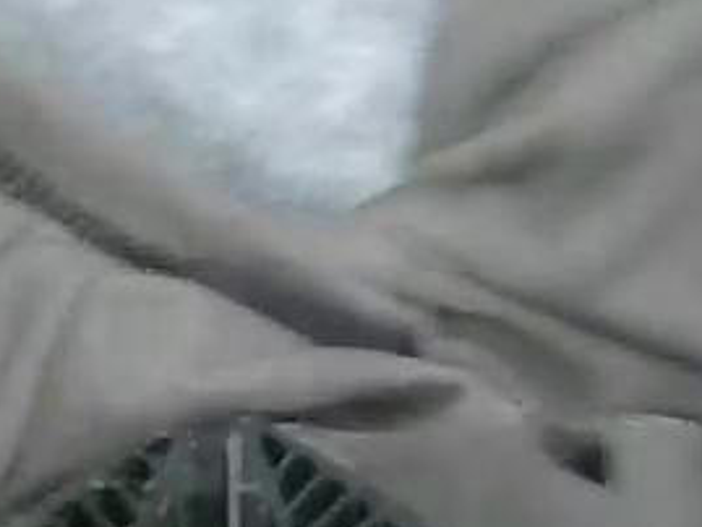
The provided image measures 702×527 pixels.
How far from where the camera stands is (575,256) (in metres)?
0.17

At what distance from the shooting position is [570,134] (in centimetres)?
15.9

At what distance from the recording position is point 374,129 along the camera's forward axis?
169 millimetres

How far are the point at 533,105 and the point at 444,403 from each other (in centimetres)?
4.4

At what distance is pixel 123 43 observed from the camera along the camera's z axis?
163 mm

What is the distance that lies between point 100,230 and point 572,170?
0.07 m

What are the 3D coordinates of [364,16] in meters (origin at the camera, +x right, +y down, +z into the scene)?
(0.002, -0.034, 0.163)

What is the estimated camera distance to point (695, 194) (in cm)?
16.5

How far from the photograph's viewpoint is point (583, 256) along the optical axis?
16.6 centimetres

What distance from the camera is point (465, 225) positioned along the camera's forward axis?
16.5 centimetres

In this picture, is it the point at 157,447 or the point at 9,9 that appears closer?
the point at 157,447

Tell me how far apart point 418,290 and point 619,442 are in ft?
0.13

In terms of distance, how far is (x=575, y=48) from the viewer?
15.9cm

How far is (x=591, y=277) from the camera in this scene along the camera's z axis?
167 mm

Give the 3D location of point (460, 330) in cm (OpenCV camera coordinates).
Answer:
(1.6, 1.0, 17.2)

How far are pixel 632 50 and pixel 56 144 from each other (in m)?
0.08

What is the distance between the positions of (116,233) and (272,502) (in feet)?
0.20

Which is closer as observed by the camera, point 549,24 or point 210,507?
point 210,507

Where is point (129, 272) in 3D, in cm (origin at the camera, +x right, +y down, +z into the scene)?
(-3.1, 0.1, 16.5)
